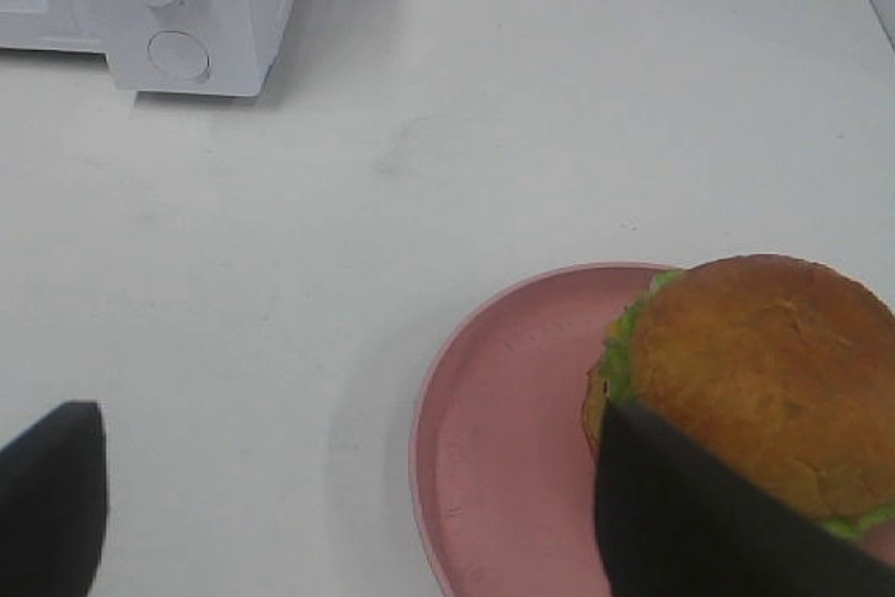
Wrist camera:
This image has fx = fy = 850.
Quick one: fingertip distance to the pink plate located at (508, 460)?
27.5 centimeters
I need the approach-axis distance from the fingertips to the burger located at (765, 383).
14.6 centimeters
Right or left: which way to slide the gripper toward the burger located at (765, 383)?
right
